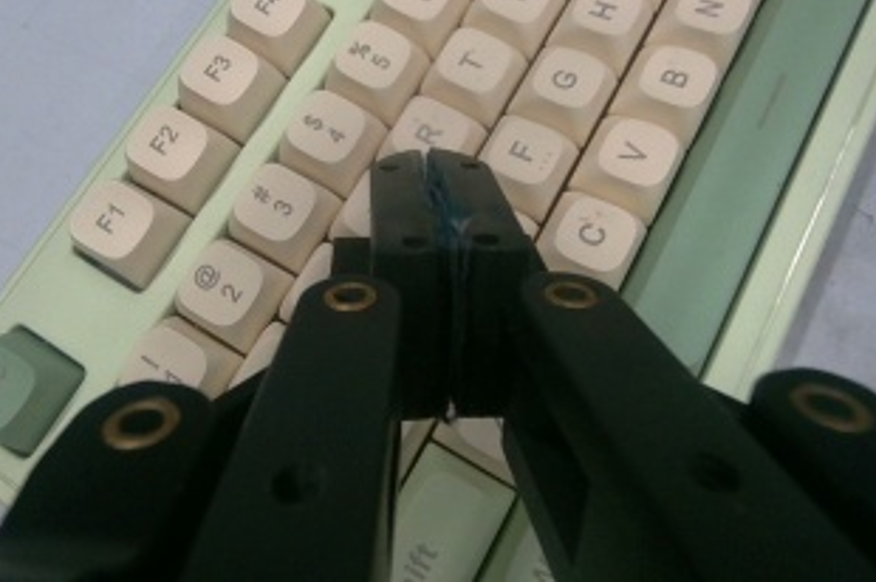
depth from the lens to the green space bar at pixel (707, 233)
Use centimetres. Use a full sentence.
Measured from the camera, the green space bar at pixel (707, 233) is 11 centimetres away.
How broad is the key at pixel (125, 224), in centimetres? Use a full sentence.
In reality, the key at pixel (125, 224) is 2 centimetres wide.
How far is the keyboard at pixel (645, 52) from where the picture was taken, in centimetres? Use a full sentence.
Measured from the camera, the keyboard at pixel (645, 52) is 13 centimetres away.
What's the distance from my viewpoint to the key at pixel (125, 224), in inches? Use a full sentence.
Measured from the camera, the key at pixel (125, 224) is 5 inches away.
